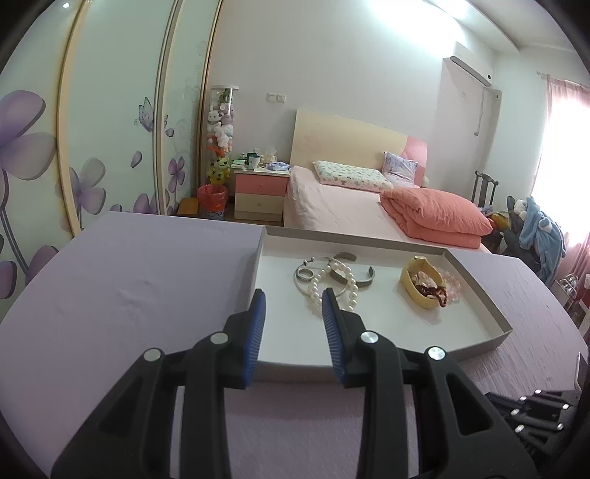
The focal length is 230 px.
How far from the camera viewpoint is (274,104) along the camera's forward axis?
1.84 m

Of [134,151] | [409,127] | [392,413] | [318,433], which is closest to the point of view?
[392,413]

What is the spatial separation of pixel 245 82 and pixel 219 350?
2255 mm

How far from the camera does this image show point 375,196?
1.71m

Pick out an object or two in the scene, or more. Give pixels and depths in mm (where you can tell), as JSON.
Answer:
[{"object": "wardrobe", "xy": [111, 129]}, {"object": "bed", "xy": [332, 206], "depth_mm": 1366}, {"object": "pearl bracelet", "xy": [350, 291]}, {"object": "yellow bangle", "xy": [417, 295]}, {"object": "silver hoop", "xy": [304, 275]}, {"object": "grey tray", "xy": [354, 241], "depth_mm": 335}]

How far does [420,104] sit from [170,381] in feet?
9.18

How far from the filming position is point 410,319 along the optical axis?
23.8cm

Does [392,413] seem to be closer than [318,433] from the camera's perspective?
Yes

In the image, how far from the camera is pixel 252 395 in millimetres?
146

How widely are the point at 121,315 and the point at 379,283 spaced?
1.047 ft

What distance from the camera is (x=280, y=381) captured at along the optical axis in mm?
156

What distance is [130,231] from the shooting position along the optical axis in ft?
1.02

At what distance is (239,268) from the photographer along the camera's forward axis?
0.930ft

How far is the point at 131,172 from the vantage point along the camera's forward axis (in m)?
0.92

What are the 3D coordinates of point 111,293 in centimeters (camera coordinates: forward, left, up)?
(19.7, 21.3, -6.1)

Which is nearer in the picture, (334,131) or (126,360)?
(126,360)

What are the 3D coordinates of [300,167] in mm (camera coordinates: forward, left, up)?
(2061, -60, 687)

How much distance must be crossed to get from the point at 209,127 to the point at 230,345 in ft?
6.75
